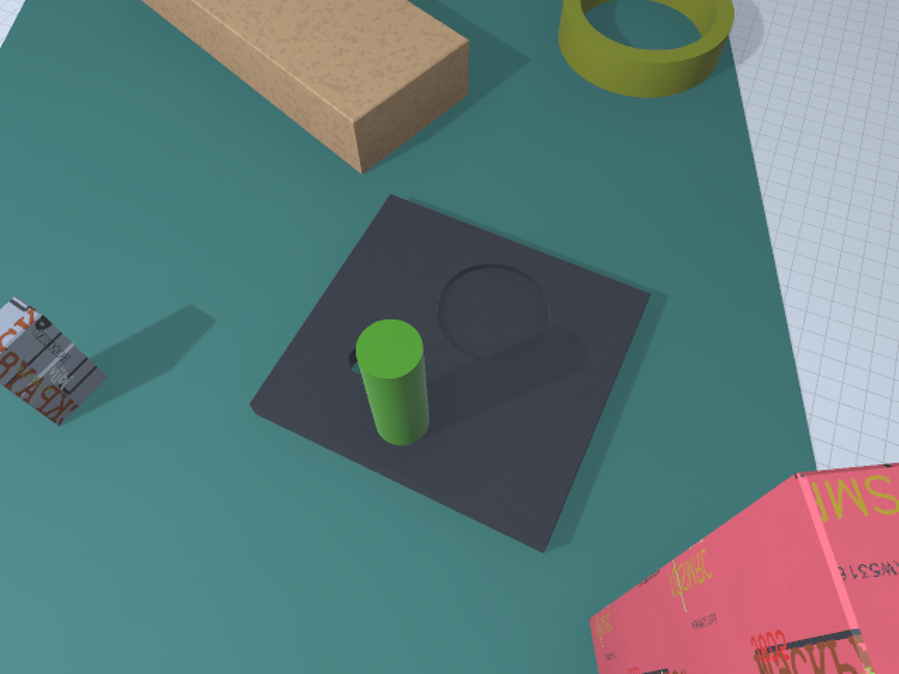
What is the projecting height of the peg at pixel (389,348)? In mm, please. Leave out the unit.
64
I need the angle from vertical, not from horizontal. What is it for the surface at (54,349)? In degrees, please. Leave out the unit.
0
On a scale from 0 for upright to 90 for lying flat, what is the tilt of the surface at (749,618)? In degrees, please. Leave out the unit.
0
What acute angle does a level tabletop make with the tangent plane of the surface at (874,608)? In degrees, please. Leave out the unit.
0
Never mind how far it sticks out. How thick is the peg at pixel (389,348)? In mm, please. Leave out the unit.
22
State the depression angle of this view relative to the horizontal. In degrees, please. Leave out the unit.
62
